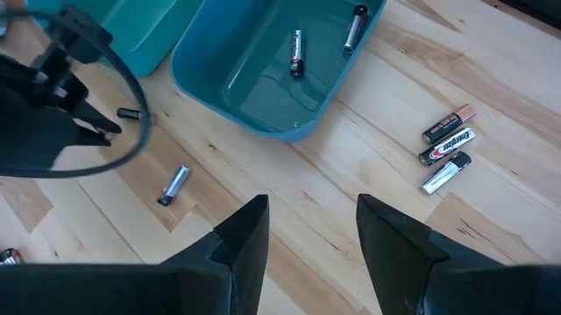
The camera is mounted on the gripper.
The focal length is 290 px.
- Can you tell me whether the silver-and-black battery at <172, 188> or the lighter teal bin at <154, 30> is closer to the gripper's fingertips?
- The silver-and-black battery.
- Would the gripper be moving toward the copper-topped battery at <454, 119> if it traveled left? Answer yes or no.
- No.
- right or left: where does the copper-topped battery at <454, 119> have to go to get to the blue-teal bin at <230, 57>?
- Left.
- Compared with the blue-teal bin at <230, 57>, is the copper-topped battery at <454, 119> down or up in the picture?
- Down.
